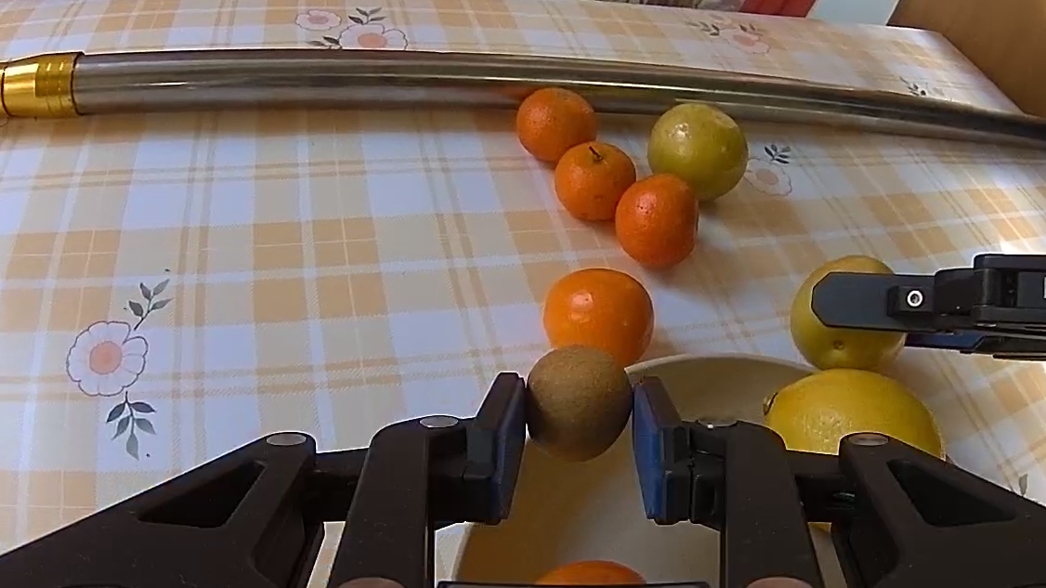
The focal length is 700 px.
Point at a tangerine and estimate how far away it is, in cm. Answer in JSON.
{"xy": [553, 119], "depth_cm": 30.7}
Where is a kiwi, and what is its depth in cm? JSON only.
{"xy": [579, 396], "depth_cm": 13.3}
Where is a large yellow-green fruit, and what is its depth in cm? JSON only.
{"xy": [831, 404], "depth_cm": 19.5}
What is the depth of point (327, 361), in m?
0.221
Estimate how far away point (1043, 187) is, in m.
0.459
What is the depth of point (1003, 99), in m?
0.579
